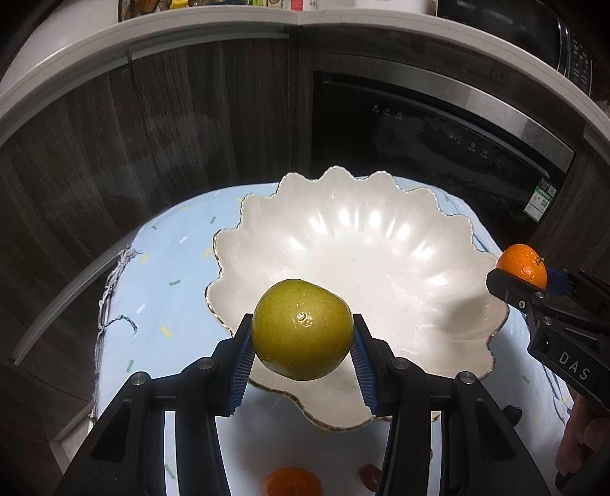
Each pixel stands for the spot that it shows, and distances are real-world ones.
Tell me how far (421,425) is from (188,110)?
490 millimetres

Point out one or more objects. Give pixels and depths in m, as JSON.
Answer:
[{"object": "green citrus", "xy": [303, 330], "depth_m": 0.087}, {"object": "white bowl", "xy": [381, 244], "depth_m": 0.281}]

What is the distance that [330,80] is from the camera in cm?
42.2

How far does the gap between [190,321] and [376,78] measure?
0.528m

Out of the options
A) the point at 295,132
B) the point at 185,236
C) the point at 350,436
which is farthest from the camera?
the point at 295,132

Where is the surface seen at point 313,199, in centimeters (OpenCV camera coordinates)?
(1.7, -7.6, 28.4)

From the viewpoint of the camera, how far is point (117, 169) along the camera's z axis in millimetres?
289

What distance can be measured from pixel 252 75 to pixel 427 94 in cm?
35.4

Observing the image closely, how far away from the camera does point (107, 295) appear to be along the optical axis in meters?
0.224

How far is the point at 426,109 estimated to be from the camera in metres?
0.332

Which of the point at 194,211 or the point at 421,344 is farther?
the point at 194,211

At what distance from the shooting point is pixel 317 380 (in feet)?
0.567

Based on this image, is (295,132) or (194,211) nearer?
(194,211)

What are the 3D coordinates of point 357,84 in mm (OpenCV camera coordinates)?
(123, -380, 391)

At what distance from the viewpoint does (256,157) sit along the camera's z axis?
530mm

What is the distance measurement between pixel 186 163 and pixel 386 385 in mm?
480

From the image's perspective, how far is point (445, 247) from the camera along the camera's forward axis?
0.804 ft

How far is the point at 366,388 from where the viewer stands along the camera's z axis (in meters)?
0.075
